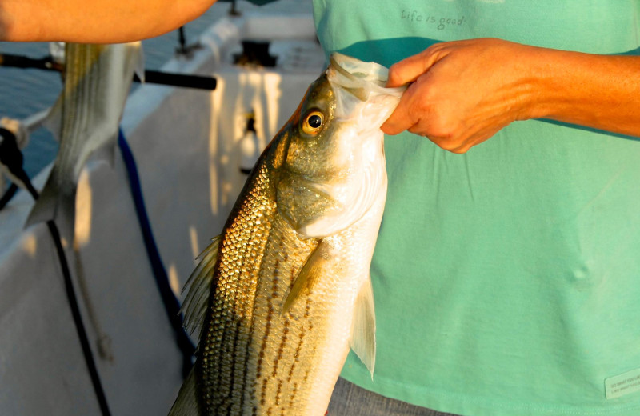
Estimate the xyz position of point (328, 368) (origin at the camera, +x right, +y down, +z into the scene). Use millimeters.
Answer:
(19, 356, 1231)

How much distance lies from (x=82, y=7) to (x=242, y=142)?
271 centimetres

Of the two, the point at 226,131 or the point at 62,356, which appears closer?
the point at 62,356

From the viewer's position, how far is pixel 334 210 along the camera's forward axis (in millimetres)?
1192

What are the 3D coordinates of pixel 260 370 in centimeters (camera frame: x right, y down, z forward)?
(-14, 37, 127)

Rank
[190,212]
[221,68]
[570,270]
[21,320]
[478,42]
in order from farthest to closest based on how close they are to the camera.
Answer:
[221,68] → [190,212] → [21,320] → [570,270] → [478,42]

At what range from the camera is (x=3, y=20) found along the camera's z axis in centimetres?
109

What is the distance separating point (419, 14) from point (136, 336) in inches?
77.7

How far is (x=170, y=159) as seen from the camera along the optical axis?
316 centimetres

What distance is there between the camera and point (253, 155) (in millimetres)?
3916

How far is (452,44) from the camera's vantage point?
100 cm

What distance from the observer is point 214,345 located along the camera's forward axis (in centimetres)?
128

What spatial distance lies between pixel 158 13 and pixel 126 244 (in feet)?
4.71

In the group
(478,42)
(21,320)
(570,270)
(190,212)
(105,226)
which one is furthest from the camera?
(190,212)

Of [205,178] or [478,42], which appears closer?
[478,42]

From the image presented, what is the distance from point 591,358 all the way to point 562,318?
0.11 metres

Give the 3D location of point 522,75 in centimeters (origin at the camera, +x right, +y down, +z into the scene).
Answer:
(36, -23, 98)

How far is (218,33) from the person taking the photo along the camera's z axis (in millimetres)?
4441

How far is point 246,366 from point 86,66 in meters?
1.62

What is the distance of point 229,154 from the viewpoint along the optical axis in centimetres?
400

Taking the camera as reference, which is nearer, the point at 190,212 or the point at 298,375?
the point at 298,375

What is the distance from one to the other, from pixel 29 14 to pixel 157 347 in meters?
1.88

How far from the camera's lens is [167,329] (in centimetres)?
278
